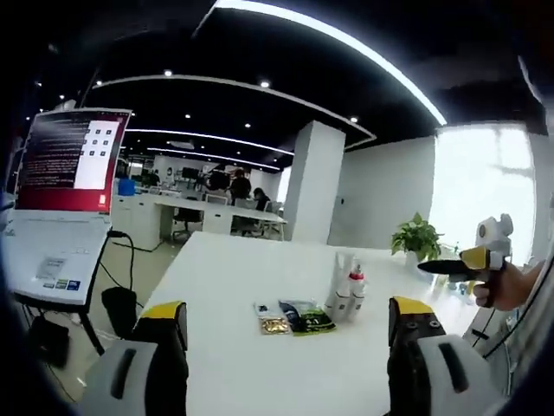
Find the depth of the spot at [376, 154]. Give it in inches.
About 121.3 in.

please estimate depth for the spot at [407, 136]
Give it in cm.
Somewhere near 241.9 cm.

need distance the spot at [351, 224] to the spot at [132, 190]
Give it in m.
roughly 3.989 m

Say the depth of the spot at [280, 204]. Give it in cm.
386.8 cm, roughly.

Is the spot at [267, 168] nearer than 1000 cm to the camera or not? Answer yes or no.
yes

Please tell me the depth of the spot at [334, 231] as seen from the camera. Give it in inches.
I'd say 153.6 in.

